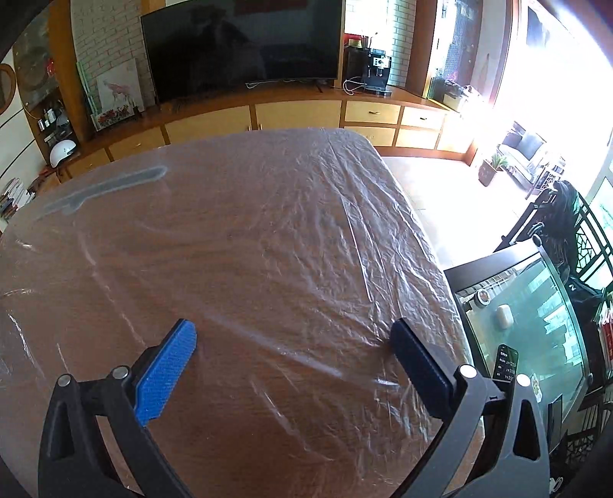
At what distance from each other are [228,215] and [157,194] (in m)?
0.084

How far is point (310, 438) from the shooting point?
8.6 centimetres

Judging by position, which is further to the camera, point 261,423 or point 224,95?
point 224,95

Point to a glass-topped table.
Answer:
(528,329)

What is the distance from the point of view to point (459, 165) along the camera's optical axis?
68.40 inches

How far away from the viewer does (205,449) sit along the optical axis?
80 millimetres

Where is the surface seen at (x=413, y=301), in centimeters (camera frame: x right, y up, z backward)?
(7.0, -2.6, -12.8)

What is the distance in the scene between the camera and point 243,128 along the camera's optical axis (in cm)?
131.2

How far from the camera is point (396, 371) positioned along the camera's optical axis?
10.5 cm

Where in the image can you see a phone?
[505, 363]

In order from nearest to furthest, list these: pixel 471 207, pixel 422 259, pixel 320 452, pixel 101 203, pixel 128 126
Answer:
1. pixel 320 452
2. pixel 422 259
3. pixel 101 203
4. pixel 128 126
5. pixel 471 207

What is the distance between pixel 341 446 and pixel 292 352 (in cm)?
5.5

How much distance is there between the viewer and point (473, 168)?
5.680ft

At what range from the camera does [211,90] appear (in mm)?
1223

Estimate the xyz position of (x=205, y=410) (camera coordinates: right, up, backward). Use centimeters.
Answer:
(-4.4, -7.4, -9.2)

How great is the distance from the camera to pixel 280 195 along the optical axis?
179mm

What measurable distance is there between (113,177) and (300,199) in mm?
236

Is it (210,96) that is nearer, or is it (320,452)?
(320,452)
